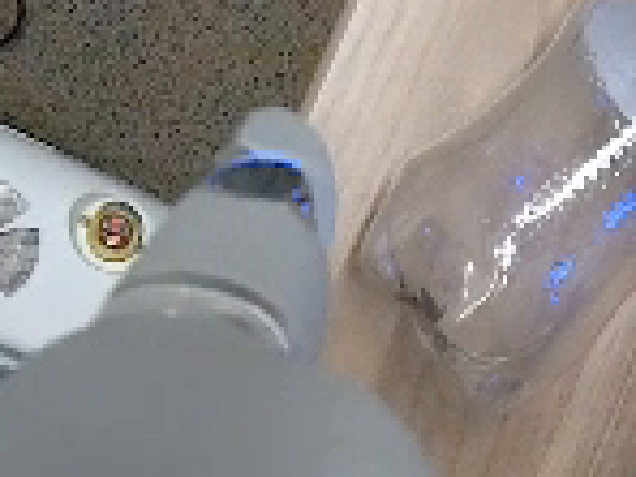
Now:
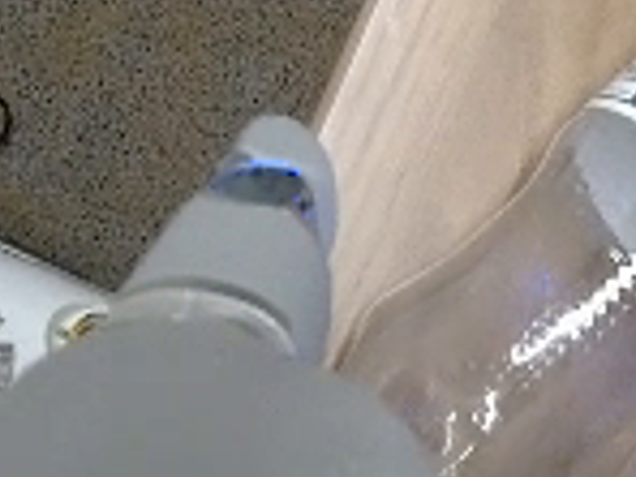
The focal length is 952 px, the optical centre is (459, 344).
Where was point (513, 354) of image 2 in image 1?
[524, 211]
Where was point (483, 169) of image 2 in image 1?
[501, 46]
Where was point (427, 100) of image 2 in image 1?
out of view
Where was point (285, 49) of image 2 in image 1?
out of view
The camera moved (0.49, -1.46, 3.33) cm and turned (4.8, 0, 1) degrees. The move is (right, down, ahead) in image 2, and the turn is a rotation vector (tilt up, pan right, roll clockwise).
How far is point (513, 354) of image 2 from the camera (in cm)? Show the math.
In image 1: (524, 211)
Lens distortion: small, but non-square pixels can throw off triangulation
Estimated depth ≈ 21.4 cm
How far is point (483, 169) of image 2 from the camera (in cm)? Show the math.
In image 1: (501, 46)
Lens distortion: small, but non-square pixels can throw off triangulation
Estimated depth ≈ 25.3 cm
